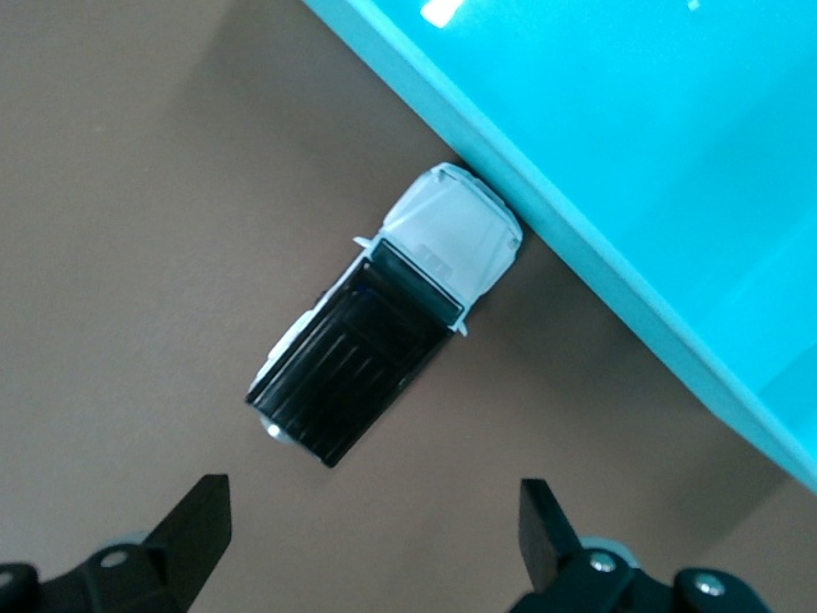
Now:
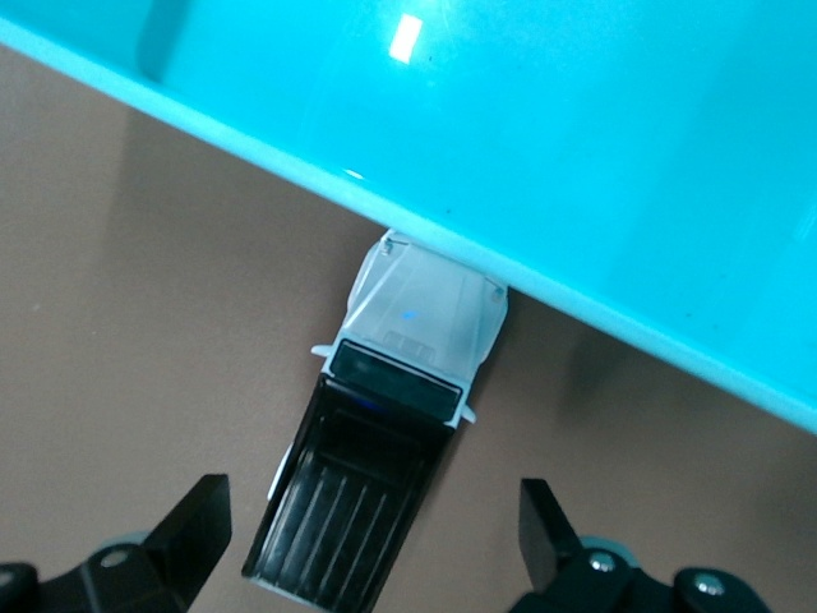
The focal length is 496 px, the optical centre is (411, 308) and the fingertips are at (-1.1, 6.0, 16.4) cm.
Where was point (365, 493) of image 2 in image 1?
[369, 362]
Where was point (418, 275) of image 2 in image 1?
[458, 206]
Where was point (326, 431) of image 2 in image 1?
[354, 303]
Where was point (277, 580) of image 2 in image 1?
[274, 413]
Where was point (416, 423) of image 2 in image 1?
[426, 319]
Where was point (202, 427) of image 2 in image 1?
[218, 282]
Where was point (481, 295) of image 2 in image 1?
[501, 240]
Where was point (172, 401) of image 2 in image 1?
[199, 252]
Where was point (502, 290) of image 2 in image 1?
[517, 241]
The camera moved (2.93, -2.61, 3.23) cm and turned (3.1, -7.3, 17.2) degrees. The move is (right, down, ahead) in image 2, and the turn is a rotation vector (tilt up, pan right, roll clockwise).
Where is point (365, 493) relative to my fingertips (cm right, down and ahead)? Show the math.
Same point in image 1: (369, 362)
Lens distortion: small
Without the rotation = (369, 362) rotated by (-3.1, 7.3, -17.2) degrees = (453, 390)
Parallax in y = 390 − 493 = -103 px
Pixels from centre = 390 − 308 = 82 px
Depth = (focal length × move down − pixels from centre × move ahead) ÷ parallax = (496 × (-2.61) − 82 × 3.23) ÷ (-103) = (-1294.56 − 264.86) ÷ (-103) = -1559.42 ÷ (-103) = 15.1 cm
Right of the camera = (x − centre x) × depth ÷ focal length = (365 − 411) × 15.1 ÷ 496 = -1.4 cm
Down from the camera = (y − centre y) × depth ÷ focal length = (493 − 308) × 15.1 ÷ 496 = 5.6 cm
Offset = (right, down, depth) − fingertips = (-1.4, 5.6, 15.1) − (-1.1, 6.0, 16.4) = (-0.3, -0.4, -1.3) cm
Between the fingers? yes
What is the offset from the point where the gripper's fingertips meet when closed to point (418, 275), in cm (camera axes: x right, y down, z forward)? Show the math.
Same point in image 1: (458, 206)
Lens distortion: small
Without the rotation = (458, 206) rotated by (-3.1, 7.3, -17.2) degrees = (492, 213)
Parallax in x = 492 − 418 = 74 px
Pixels from centre = 492 − 411 = 81 px
Depth = (focal length × move right − pixels from centre × move ahead) ÷ parallax = (496 × 2.93 − 81 × 3.23) ÷ 74 = (1453.28 − 261.63) ÷ 74 = 1191.65 ÷ 74 = 16.1 cm
Right of the camera = (x − centre x) × depth ÷ focal length = (418 − 411) × 16.1 ÷ 496 = 0.2 cm
Down from the camera = (y − centre y) × depth ÷ focal length = (275 − 308) × 16.1 ÷ 496 = -1.1 cm
Offset = (right, down, depth) − fingertips = (0.2, -1.1, 16.1) − (-1.1, 6.0, 16.4) = (1.3, -7.1, -0.3) cm
Between the fingers? no
